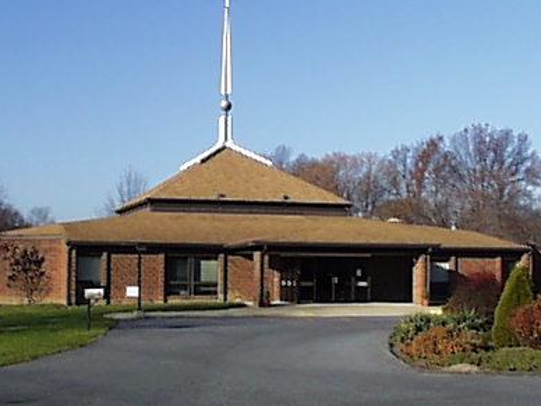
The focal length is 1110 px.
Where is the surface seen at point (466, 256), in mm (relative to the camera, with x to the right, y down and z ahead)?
(8499, 2298, 48343)

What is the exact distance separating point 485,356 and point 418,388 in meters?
3.91

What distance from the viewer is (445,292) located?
4796cm

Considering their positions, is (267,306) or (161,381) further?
(267,306)

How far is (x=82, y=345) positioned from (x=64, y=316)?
11785 mm

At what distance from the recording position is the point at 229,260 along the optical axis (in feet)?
152

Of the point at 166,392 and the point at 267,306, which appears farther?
the point at 267,306

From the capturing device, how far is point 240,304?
4375 cm

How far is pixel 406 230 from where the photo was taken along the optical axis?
49.6 m

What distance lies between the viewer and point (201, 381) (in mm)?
18166

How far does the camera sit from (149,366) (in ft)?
67.8

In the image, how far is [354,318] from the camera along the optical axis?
36763 millimetres

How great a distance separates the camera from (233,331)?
29.4 metres

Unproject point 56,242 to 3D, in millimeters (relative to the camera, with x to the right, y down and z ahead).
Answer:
(-8740, 1595, 45243)

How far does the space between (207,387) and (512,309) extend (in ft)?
29.7

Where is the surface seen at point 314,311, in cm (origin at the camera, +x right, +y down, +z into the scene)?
(157, 389, 3978)

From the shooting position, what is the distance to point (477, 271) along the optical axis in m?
48.1

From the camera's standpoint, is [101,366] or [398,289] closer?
[101,366]

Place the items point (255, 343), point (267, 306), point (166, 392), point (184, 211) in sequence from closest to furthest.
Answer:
point (166, 392) < point (255, 343) < point (267, 306) < point (184, 211)

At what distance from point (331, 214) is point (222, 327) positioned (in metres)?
23.2

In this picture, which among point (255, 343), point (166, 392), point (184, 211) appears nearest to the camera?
point (166, 392)

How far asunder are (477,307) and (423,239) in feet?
52.9

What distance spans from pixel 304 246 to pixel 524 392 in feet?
87.7
